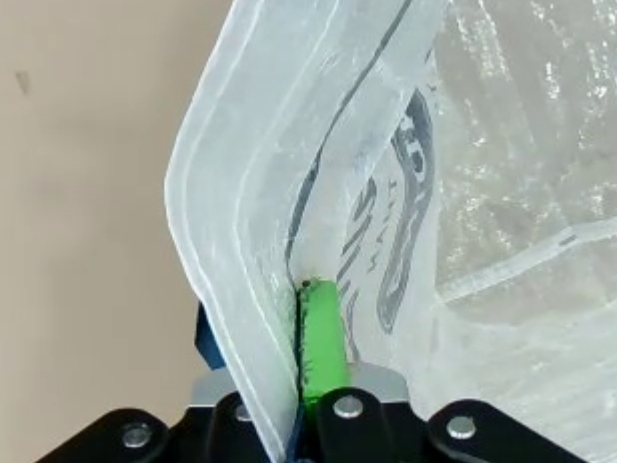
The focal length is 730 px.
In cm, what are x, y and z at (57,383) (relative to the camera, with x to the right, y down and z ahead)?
(-14.2, 8.8, 39.0)

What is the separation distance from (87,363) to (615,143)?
322mm

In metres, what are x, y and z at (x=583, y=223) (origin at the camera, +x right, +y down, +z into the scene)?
(0.156, -0.002, 0.391)

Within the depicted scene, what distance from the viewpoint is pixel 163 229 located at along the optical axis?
381 millimetres

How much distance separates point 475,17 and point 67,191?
24.0cm

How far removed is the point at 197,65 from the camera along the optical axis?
0.370m

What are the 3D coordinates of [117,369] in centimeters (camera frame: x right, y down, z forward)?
(-10.6, 7.8, 39.0)

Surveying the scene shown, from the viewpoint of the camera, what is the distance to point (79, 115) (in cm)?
37.1

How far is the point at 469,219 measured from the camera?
386 mm

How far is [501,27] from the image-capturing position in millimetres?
373

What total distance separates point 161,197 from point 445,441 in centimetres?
29.6

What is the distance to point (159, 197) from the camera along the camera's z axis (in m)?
0.378

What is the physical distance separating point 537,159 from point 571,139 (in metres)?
0.024

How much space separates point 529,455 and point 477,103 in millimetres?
305

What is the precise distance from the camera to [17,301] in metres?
0.383

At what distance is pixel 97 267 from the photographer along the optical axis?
0.382 meters

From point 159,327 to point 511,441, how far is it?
308mm

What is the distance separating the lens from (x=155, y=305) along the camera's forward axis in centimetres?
38.6
